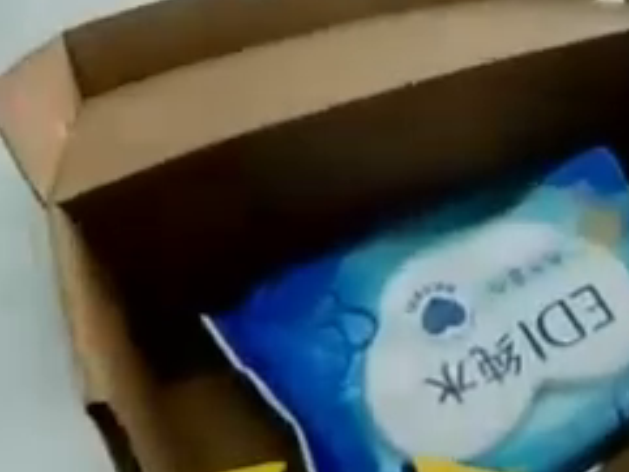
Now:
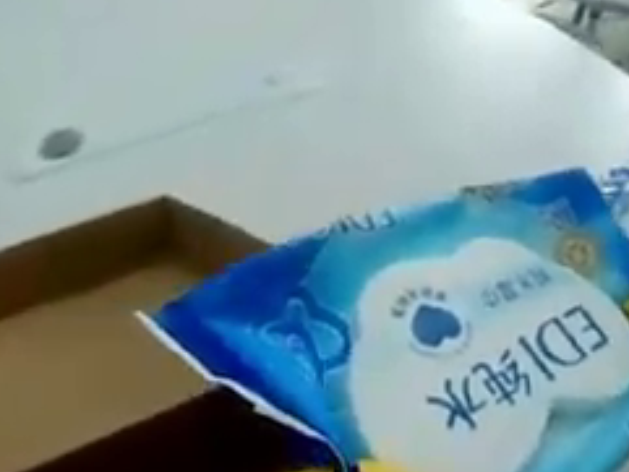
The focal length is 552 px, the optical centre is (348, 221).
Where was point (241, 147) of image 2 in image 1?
out of view
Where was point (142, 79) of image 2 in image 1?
out of view
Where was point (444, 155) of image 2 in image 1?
out of view
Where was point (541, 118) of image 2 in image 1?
out of view
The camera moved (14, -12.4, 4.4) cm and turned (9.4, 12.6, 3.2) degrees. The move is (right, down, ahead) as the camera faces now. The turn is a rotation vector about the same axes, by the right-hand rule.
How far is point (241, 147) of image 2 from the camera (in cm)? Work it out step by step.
Match in image 1: out of view, so can't triangulate
Estimated depth: about 44.7 cm
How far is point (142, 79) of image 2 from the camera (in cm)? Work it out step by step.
Match in image 1: out of view, so can't triangulate
Estimated depth: about 50.3 cm
